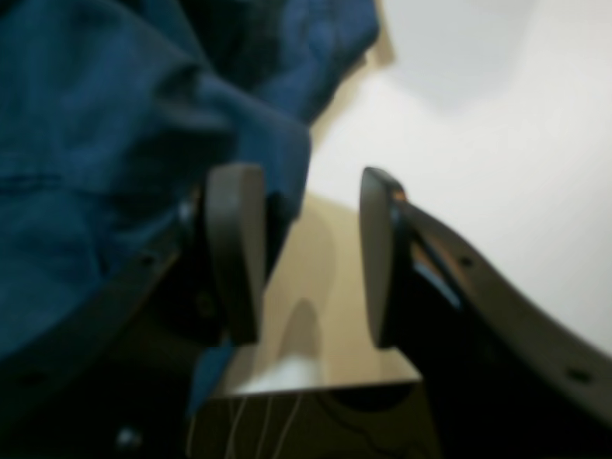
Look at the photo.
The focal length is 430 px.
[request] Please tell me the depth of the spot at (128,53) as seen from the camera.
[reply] roughly 13.4 cm
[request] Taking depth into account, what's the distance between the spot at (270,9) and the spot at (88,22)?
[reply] roughly 6.3 cm
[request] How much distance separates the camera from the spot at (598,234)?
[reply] roughly 16.9 cm
